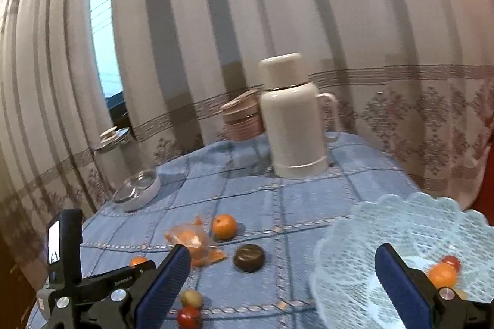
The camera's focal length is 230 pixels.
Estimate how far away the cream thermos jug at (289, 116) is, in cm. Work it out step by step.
True size ~ 14.9 cm
Opposite edges: (263, 122), (337, 107)
Size in pixels = sqrt((337 - 263)**2 + (122 - 107)**2) = 76 px
Depth = focal length * true size / size in pixels = 230 * 14.9 / 76 = 45.1 cm
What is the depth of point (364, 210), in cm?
26.0
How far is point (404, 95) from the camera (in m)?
0.637
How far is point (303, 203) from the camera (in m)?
0.384
